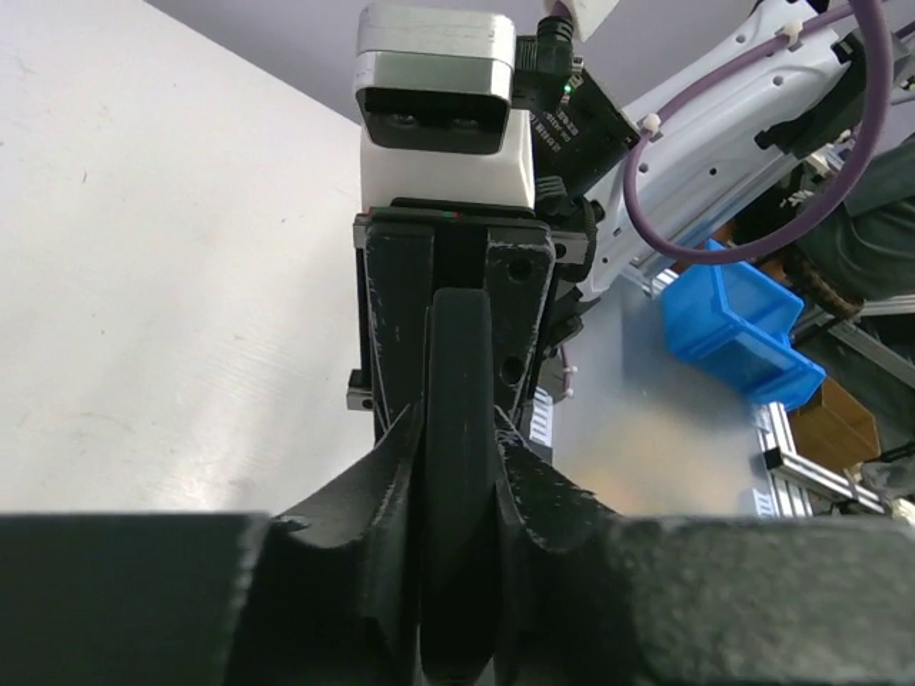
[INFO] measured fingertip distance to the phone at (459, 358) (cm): 4.3
